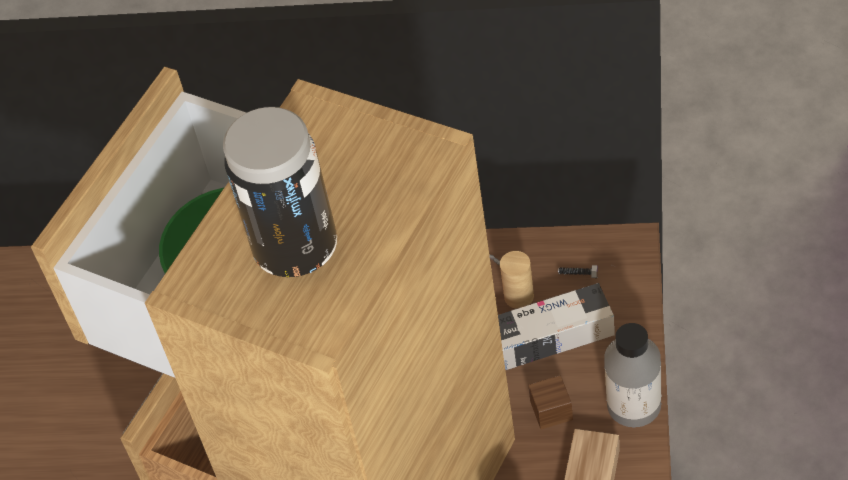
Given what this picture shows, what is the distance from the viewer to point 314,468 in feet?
4.709

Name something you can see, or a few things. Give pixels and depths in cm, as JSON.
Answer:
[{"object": "bolt", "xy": [580, 271], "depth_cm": 186.0}, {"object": "jar", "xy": [280, 191], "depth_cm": 125.4}]

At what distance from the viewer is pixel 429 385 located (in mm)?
1483

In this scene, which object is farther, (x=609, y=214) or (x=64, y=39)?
(x=609, y=214)

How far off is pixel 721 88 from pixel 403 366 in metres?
1.769

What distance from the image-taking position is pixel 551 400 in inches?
68.66

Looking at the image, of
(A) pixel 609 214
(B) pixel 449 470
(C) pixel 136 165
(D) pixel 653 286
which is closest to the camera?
(C) pixel 136 165

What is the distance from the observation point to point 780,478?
8.605ft

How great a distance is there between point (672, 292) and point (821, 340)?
24.0 cm

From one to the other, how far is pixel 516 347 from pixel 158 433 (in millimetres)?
360

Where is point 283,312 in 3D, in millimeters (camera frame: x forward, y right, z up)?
(1323, -102, -53)

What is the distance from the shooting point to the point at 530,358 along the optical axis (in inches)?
71.07

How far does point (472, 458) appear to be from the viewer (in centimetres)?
165.4

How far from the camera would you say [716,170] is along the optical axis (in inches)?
116.78

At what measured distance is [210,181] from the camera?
159.2 cm

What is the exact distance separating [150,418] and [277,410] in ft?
1.015

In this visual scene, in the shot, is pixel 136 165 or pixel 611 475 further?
pixel 611 475

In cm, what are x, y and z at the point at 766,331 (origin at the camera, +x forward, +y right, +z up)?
(277.3, 52.2, -13.9)
